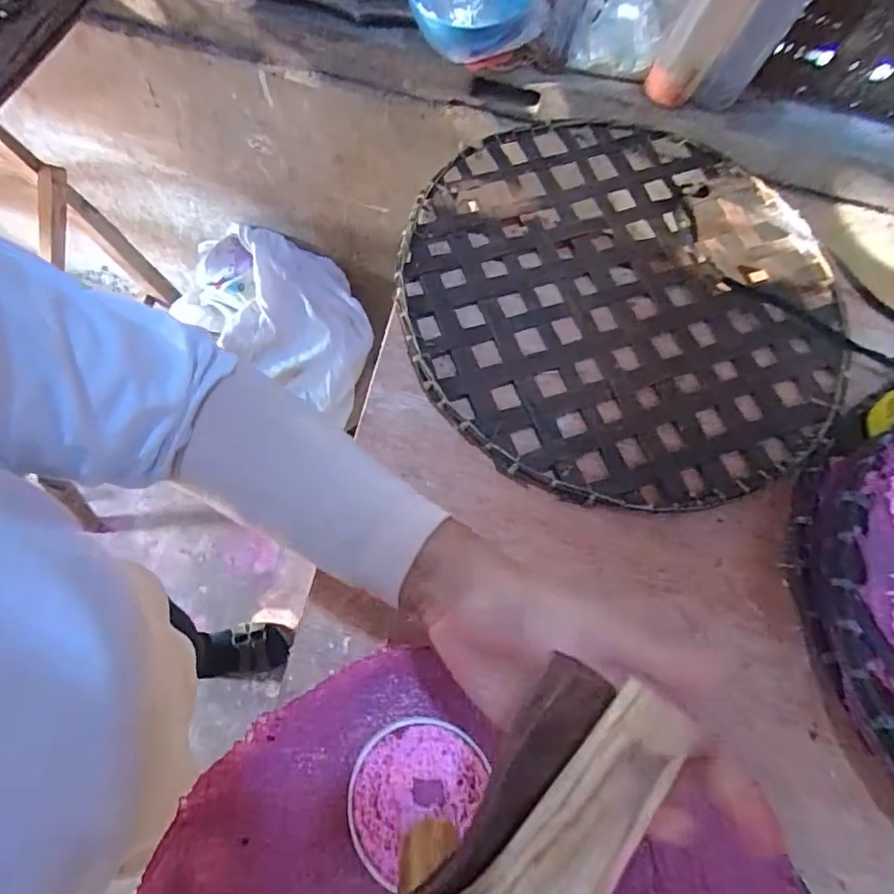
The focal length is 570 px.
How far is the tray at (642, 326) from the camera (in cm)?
49.2
